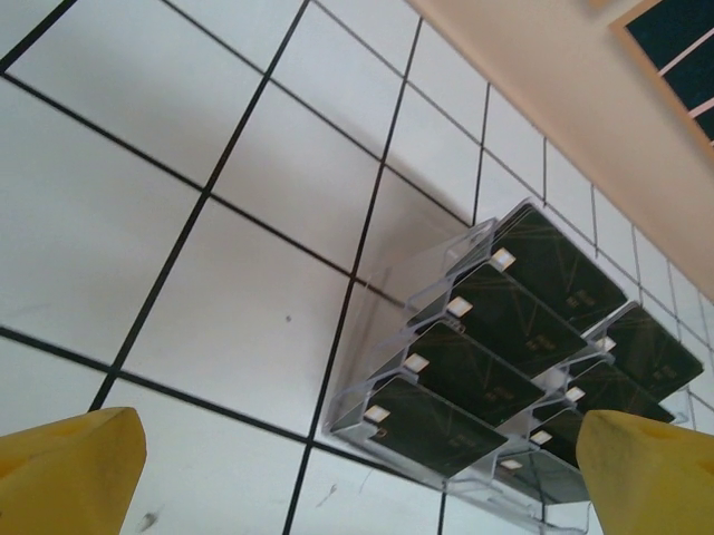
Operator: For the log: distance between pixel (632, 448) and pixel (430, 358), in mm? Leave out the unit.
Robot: 142
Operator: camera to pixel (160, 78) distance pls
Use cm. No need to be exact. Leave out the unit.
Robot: 24
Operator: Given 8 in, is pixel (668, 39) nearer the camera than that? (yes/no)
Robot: no
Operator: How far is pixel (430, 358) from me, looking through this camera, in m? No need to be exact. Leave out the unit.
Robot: 0.22
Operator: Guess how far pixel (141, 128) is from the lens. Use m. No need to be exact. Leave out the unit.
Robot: 0.22
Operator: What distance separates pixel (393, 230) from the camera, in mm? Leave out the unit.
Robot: 310
